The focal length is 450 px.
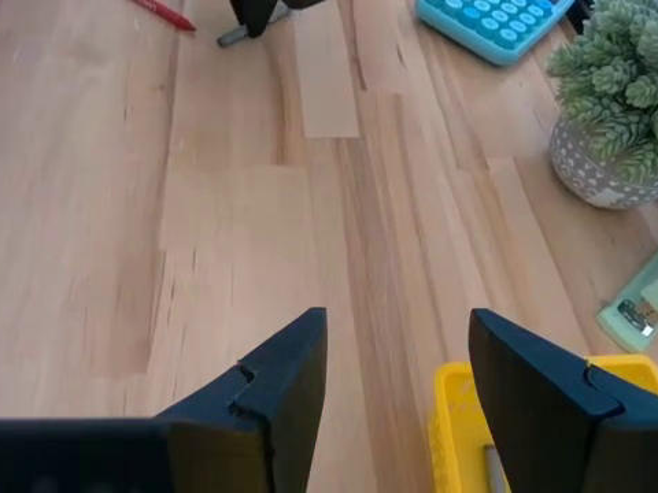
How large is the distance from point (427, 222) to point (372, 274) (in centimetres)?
5.8

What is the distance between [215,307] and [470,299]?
0.152 metres

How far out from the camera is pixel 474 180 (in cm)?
32.5

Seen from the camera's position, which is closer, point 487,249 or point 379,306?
point 379,306

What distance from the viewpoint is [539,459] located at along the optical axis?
72 mm

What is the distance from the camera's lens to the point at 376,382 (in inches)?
9.48

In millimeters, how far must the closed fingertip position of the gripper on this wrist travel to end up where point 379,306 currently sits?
158

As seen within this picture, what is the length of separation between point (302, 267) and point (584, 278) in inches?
7.46

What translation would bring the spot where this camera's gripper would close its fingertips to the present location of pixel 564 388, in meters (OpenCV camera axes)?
(0.017, 0.002, -0.043)

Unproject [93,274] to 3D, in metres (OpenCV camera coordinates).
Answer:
(-0.130, 0.016, 0.258)

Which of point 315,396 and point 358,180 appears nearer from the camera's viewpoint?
point 315,396

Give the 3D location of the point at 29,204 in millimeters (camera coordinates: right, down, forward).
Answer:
(-176, -25, 277)

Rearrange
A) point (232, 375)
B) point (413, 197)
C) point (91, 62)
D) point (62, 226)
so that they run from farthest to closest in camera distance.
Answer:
point (91, 62) → point (413, 197) → point (62, 226) → point (232, 375)

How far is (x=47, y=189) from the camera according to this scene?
28.4cm

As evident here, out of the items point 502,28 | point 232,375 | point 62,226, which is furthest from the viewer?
point 502,28

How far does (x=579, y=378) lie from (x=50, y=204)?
0.298m

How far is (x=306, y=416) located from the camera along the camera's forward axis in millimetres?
82

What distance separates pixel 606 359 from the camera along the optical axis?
203 mm

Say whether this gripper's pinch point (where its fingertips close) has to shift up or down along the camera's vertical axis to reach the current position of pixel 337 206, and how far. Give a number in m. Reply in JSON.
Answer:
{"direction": "up", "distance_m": 0.046}

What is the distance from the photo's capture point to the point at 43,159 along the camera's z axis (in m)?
0.295

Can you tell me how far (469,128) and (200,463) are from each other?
1.165ft

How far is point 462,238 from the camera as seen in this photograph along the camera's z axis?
11.63 inches

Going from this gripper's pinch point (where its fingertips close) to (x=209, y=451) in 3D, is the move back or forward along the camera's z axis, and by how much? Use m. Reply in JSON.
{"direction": "back", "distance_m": 0.067}

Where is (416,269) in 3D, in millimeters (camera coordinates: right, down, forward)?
(56, 14, 280)

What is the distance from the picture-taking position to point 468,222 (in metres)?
0.303

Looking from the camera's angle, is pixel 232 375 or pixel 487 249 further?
pixel 487 249

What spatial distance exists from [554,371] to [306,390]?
0.140ft
